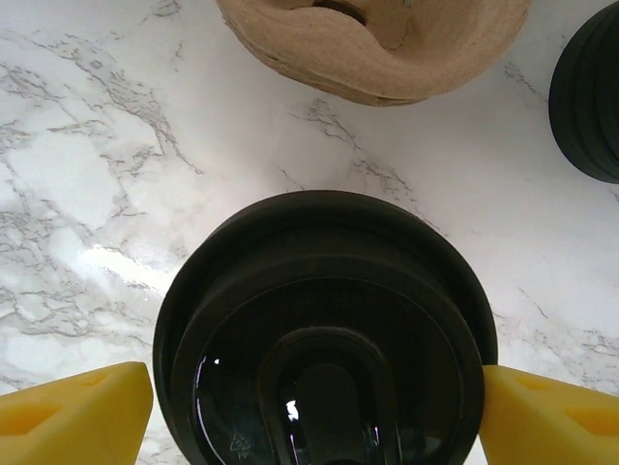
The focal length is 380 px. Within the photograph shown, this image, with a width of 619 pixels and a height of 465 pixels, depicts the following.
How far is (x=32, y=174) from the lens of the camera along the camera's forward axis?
19.6cm

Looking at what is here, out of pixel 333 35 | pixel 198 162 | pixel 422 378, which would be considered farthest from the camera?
pixel 198 162

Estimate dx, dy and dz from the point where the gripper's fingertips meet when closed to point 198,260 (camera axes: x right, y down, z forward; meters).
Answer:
(-0.029, -0.030, 0.005)

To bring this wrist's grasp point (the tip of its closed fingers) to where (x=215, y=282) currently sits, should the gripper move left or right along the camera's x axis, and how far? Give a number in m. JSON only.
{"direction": "left", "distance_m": 0.023}

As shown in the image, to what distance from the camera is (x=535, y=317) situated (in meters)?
0.210

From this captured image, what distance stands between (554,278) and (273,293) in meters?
0.187

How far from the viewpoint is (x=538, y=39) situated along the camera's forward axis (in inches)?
7.16

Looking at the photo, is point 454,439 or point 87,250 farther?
point 87,250

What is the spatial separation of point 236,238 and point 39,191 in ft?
0.529

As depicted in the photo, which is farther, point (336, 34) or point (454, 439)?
point (336, 34)

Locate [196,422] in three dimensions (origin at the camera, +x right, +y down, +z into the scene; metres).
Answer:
(-0.027, 0.045, 0.091)

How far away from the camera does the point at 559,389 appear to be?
0.075 metres

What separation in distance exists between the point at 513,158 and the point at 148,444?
0.262 metres

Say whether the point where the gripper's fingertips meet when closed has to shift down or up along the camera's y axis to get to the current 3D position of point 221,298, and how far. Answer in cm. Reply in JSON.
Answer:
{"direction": "up", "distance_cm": 2.2}

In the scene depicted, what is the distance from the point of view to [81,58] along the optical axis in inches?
7.27

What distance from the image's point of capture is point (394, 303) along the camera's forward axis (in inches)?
3.28

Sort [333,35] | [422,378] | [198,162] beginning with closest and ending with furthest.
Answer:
1. [422,378]
2. [333,35]
3. [198,162]

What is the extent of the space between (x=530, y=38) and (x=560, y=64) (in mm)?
19

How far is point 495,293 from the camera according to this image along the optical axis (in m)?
0.207

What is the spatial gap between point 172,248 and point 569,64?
213 millimetres

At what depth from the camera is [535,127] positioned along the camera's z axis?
19.0cm

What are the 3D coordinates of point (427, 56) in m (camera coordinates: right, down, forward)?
(0.039, -0.059, 0.125)

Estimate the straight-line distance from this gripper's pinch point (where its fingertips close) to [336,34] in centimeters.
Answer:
9.9

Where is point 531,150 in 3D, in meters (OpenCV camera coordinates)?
(0.113, -0.043, 0.192)

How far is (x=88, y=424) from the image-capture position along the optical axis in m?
0.070

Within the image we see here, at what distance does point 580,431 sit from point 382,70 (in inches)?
3.99

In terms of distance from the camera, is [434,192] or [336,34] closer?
[336,34]
